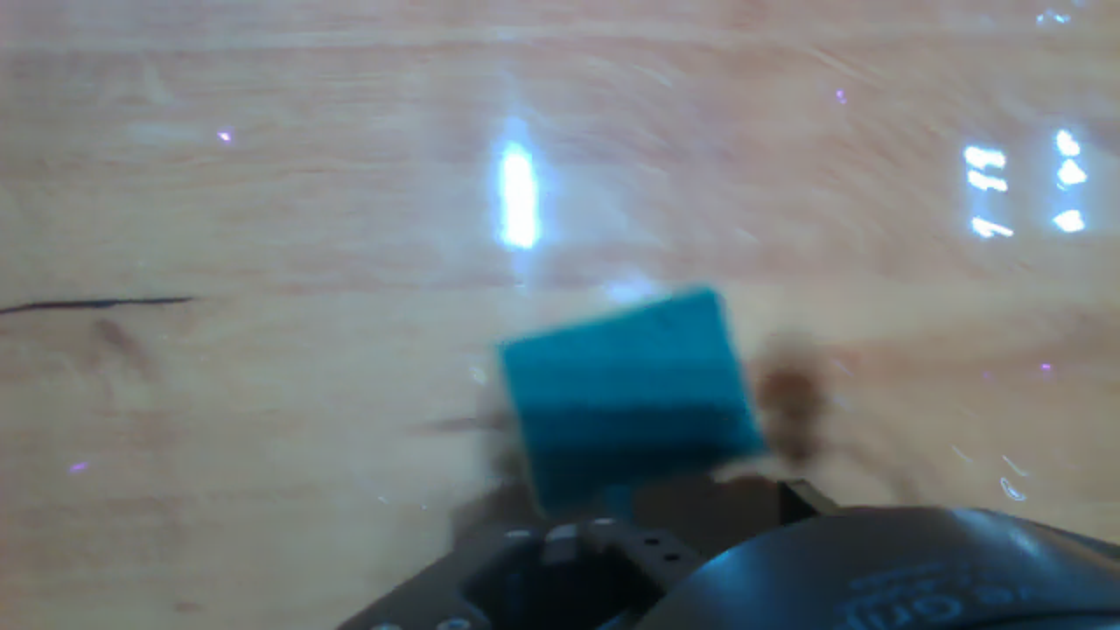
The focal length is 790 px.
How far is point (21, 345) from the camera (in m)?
0.330
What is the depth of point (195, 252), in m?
0.333
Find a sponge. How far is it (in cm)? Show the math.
Pixel: (623, 382)
Opposite edges: (519, 431), (738, 368)
Apparent size = sqrt((738 - 519)^2 + (431 - 368)^2) = 228 px
Actual size ≈ 9.3 cm
Depth = focal length * actual size / apparent size = 790 * 9.3 / 228 = 32.2 cm
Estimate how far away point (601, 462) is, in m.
0.323
